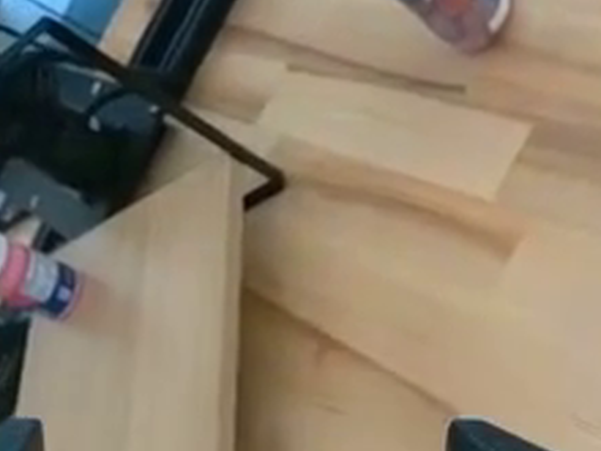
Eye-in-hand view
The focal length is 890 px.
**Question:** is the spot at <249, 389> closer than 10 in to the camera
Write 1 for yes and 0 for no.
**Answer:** 0

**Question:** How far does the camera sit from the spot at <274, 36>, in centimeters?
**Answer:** About 62.7 cm

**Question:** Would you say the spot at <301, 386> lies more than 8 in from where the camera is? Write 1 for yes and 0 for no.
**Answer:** 1

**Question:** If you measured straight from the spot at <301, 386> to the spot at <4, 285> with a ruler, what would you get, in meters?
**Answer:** About 0.201 m

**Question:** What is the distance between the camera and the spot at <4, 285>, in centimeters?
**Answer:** About 53.2 cm

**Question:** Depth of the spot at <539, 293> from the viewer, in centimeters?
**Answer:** About 40.0 cm

